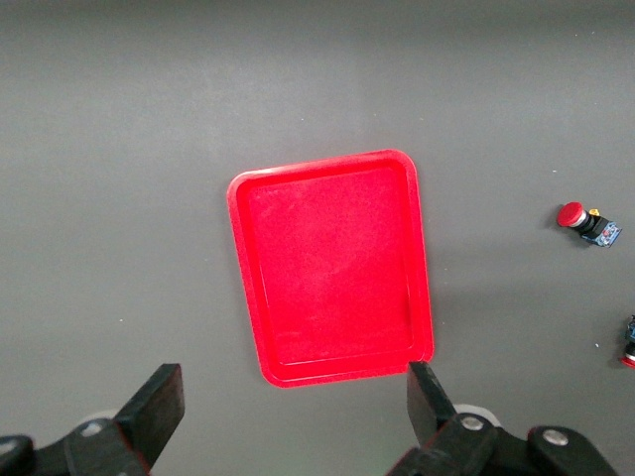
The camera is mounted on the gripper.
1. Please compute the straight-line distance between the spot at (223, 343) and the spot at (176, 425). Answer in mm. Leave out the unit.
484
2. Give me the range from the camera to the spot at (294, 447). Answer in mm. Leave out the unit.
645
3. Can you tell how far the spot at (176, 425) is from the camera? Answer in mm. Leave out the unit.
147
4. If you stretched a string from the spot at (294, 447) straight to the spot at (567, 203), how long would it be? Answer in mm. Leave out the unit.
580
